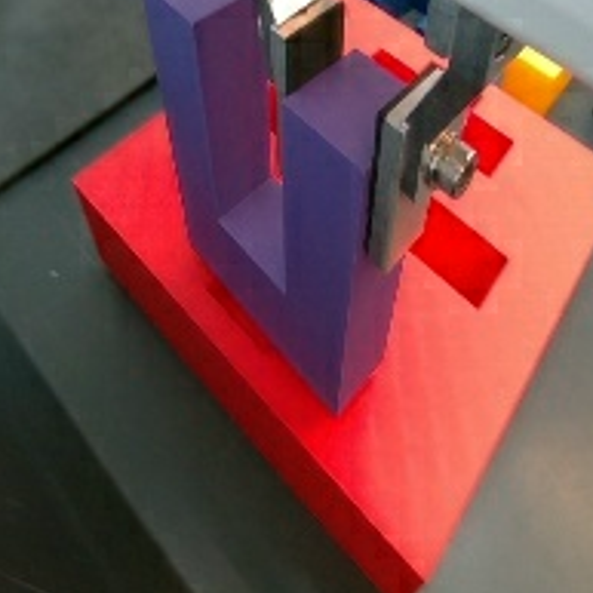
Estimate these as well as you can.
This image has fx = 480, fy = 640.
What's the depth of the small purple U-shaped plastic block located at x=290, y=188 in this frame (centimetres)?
14.8 centimetres
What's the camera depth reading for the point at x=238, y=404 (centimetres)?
24.0 centimetres
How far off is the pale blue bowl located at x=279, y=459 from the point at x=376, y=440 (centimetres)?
I can't tell, because I don't see any pale blue bowl.
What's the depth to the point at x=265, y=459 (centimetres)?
25.1 centimetres
